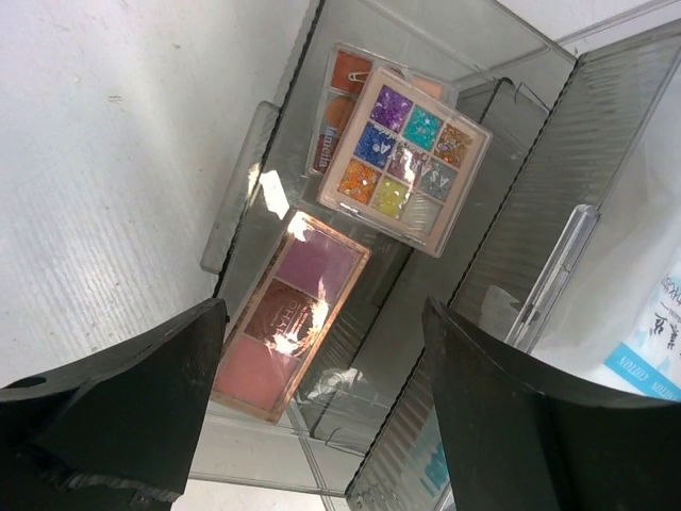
Operator: To stop the pinkish square palette at pixel 284,322 from being pushed sideways into the multicolour square palette at pixel 408,159, which side of the pinkish square palette at pixel 284,322 should a stopper go on, right or left, as the camera sees it?
Robot: right
Operator: Suppose the robot picks up the pinkish square palette at pixel 284,322, then the multicolour square palette at pixel 408,159. Which way does its hand move between the picks, right or left?
Robot: right
